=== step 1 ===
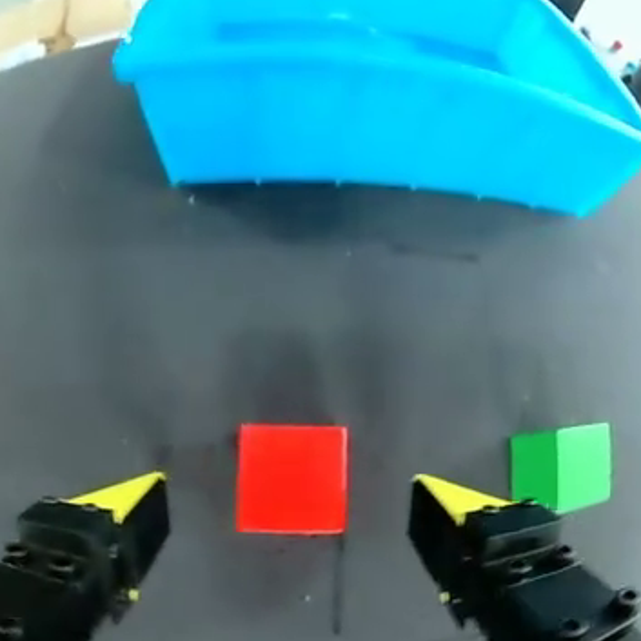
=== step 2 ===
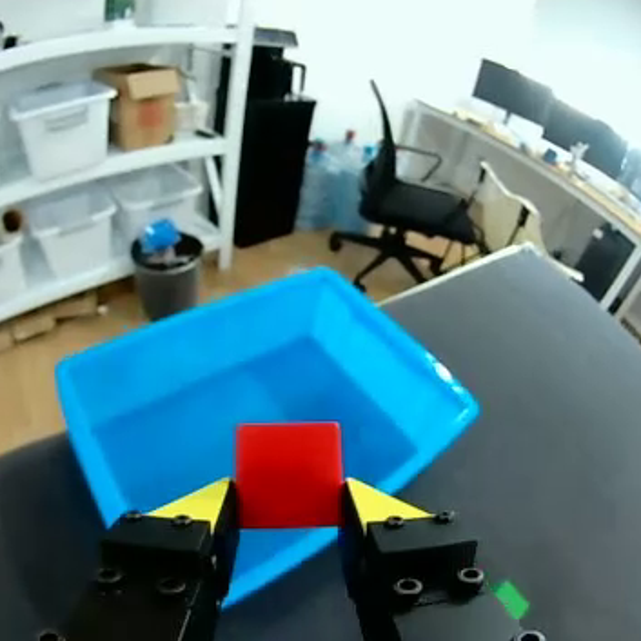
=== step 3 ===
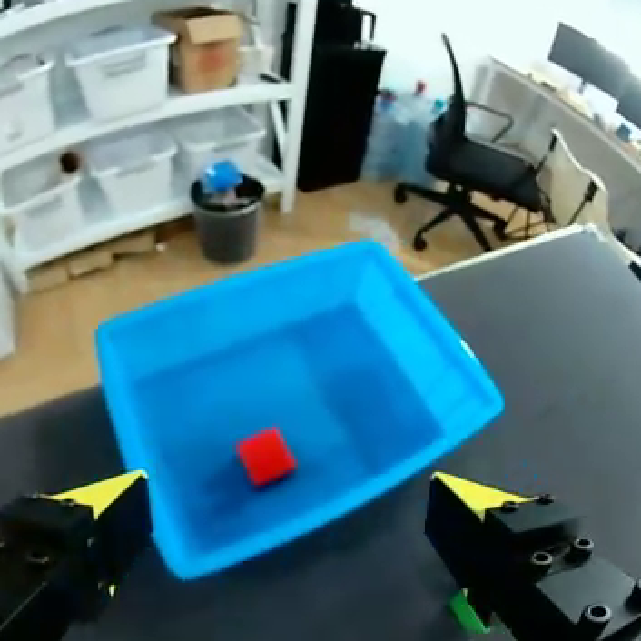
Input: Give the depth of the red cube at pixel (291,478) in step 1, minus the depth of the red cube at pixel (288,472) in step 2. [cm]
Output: -2.2 cm
